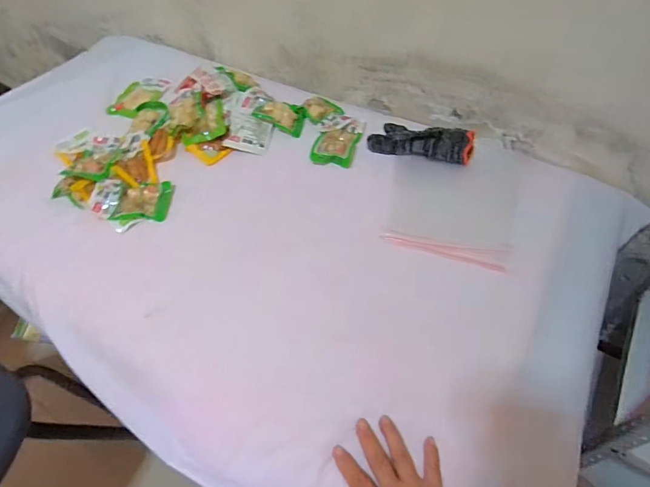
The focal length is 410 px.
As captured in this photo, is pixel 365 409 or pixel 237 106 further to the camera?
pixel 237 106

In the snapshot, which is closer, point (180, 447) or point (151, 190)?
point (180, 447)

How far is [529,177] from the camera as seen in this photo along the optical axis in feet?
2.224

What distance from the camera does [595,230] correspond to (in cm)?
61.8

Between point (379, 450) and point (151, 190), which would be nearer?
point (379, 450)

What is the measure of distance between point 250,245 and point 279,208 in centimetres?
7.6

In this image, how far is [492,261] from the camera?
1.873 feet

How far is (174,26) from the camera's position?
920 millimetres

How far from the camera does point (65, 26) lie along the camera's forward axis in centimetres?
115.8

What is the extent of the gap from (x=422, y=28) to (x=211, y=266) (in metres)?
0.498

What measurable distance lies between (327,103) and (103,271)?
482 millimetres

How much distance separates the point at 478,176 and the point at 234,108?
1.459ft

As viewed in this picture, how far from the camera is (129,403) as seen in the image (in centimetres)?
53.9

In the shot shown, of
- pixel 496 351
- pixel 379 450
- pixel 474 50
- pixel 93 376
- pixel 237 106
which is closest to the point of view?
pixel 379 450

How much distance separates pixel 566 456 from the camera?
1.505 feet

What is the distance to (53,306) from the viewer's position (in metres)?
0.583

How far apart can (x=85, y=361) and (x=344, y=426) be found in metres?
0.361

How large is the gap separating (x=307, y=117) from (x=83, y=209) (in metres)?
0.409

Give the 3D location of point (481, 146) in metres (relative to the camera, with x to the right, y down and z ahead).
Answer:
(0.263, -0.164, 0.696)

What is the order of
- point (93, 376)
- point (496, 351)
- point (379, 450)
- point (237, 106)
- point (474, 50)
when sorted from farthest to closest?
point (237, 106) > point (474, 50) > point (93, 376) > point (496, 351) > point (379, 450)

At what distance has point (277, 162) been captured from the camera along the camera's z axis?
709mm

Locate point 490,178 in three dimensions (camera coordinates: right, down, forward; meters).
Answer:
(0.269, -0.105, 0.674)

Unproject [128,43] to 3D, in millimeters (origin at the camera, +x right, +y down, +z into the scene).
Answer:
(-476, -485, 1001)
